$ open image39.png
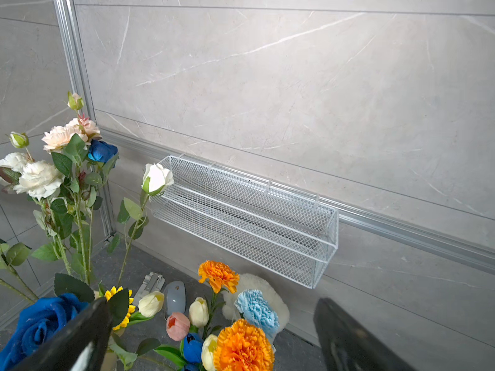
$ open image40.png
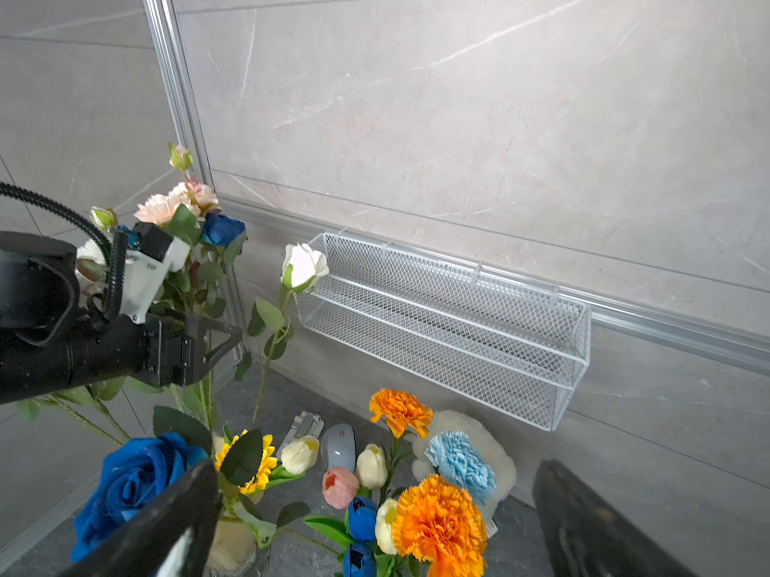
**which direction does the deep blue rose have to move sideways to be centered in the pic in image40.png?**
right

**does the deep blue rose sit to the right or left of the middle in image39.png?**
left

